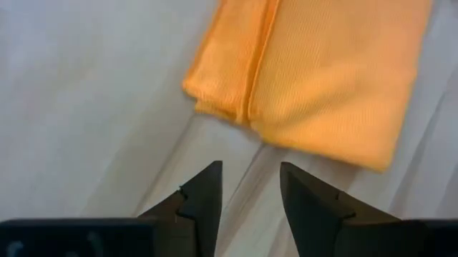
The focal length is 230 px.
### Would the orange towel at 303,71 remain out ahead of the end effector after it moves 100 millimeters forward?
no

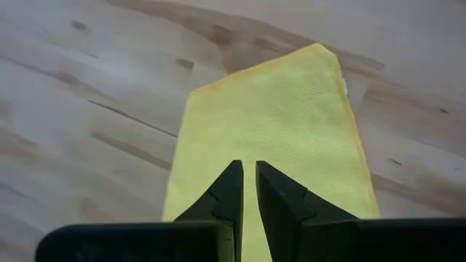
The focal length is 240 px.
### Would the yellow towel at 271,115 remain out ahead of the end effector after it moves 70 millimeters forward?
yes

